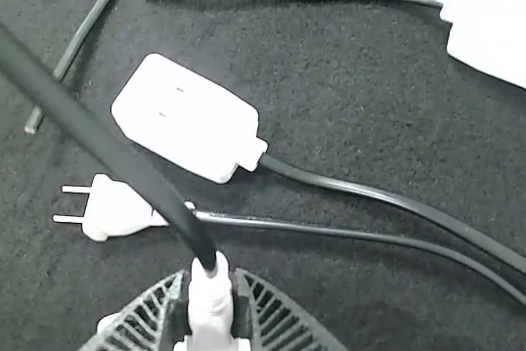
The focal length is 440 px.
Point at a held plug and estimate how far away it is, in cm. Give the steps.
Pixel: (209, 307)
Opposite edges: (188, 311), (233, 306)
Span in pixels = sqrt((233 - 188)^2 + (311 - 306)^2) = 45 px
Real span ≈ 1.2 cm
Depth = focal length * real span / span in pixels = 440 * 1.2 / 45 = 11.7 cm
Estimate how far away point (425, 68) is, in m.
0.168
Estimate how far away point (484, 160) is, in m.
0.156
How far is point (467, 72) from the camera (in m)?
0.166
